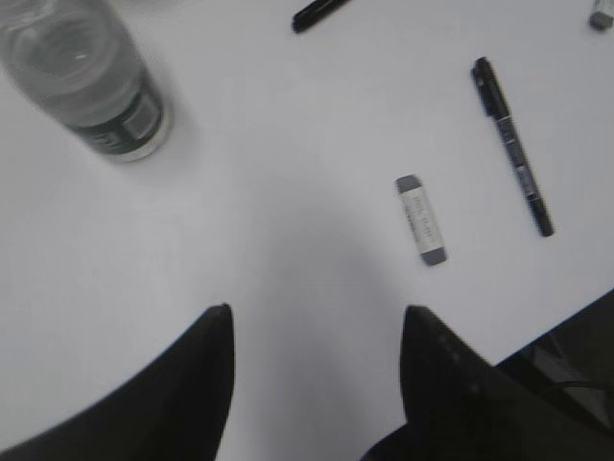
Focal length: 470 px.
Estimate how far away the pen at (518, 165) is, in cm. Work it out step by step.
Real span ~ 13.7 cm
Edge pixels: (478, 60), (545, 236)
Span in pixels = sqrt((545 - 478)**2 + (236 - 60)**2) = 188 px
Depth = focal length * real span / span in pixels = 470 * 13.7 / 188 = 34.2 cm
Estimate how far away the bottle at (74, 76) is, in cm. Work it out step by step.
Real span ~ 5.6 cm
Edge pixels: (32, 100), (133, 44)
Span in pixels = sqrt((133 - 32)**2 + (100 - 44)**2) = 115 px
Depth = focal length * real span / span in pixels = 470 * 5.6 / 115 = 22.9 cm
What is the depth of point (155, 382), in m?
0.08
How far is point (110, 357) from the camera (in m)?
0.31
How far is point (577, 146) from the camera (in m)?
0.35
